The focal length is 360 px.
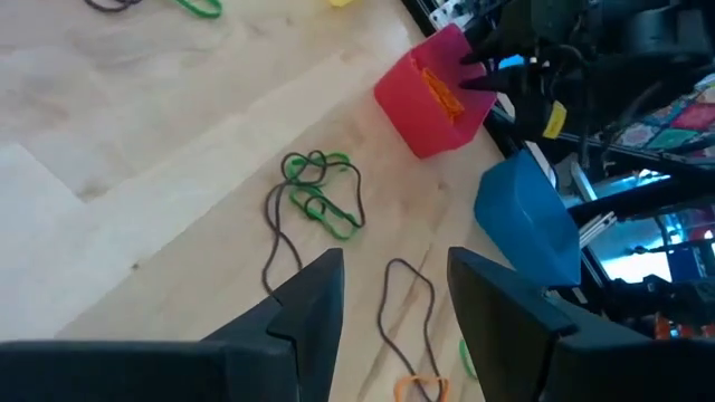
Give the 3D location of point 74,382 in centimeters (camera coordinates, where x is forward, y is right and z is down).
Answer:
(3.6, -2.9, 1.8)

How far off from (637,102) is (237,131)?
0.332 metres

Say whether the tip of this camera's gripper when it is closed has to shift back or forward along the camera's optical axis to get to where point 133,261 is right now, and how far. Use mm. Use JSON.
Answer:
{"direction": "forward", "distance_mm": 107}

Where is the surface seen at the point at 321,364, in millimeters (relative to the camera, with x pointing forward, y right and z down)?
(78, -8, 35)

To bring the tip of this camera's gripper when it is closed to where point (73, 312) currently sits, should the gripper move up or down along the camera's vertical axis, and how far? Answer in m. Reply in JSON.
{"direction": "down", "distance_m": 0.039}

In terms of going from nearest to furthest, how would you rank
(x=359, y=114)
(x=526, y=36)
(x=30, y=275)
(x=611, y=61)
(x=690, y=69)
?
(x=30, y=275) → (x=690, y=69) → (x=611, y=61) → (x=526, y=36) → (x=359, y=114)

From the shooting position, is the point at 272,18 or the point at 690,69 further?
the point at 272,18

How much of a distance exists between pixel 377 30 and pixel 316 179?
0.269 metres

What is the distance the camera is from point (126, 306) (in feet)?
0.681

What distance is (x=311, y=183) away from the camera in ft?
1.068

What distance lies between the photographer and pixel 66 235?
0.199m

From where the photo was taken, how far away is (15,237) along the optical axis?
18.5cm

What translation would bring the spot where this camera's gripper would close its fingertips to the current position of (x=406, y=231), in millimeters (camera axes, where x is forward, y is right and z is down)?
(289, 40, 11)

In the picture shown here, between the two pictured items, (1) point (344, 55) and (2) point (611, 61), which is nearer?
(2) point (611, 61)

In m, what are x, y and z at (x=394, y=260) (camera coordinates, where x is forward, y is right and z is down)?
(0.371, 0.035, 0.058)

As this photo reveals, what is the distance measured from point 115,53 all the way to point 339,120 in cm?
19.9

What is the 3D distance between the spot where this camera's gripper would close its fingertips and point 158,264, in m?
0.180

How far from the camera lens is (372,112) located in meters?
0.425

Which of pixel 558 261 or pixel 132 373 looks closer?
pixel 132 373

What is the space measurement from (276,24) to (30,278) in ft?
0.968

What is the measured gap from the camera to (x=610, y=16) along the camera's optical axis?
12.75 inches

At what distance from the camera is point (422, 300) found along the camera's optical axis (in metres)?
0.381

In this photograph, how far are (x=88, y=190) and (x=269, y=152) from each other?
13.3 cm

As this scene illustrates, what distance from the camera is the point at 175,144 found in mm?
257

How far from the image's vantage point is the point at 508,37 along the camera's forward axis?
0.363 metres

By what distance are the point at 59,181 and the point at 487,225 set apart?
461mm

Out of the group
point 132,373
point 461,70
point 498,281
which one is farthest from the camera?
point 461,70
